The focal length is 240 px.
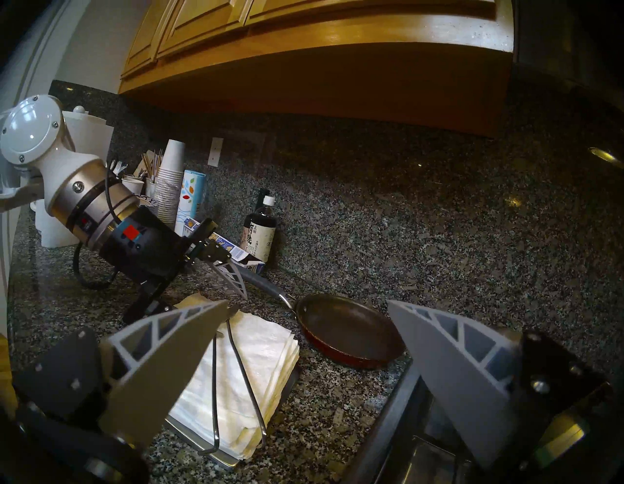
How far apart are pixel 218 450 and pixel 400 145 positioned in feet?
1.977

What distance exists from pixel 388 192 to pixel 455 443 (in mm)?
471

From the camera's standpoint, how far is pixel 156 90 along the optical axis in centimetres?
72.7

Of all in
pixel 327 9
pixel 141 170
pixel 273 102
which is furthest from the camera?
pixel 141 170

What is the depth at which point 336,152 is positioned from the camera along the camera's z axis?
0.609 meters

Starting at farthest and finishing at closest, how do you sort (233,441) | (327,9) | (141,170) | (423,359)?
(141,170) > (327,9) > (233,441) > (423,359)

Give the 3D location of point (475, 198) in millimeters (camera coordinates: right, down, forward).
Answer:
(336, -83, 440)

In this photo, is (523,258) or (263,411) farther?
(523,258)

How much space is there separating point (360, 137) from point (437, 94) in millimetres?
235

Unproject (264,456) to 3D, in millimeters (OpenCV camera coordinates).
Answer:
(-42, 210, 198)

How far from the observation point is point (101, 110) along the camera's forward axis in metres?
0.820

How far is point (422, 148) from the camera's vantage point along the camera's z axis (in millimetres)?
492

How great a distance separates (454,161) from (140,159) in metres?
1.256

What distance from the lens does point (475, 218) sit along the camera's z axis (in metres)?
0.441

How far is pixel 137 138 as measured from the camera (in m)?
0.989

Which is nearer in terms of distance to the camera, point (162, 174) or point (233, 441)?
point (233, 441)

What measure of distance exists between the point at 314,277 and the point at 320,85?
463mm

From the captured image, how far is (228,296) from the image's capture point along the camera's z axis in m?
0.482

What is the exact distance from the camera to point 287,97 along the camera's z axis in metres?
0.566

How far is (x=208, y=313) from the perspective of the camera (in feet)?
0.302

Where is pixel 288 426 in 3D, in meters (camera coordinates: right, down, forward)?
(-0.021, 0.207, 0.240)

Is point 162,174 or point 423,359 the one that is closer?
point 423,359

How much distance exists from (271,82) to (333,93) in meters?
0.143
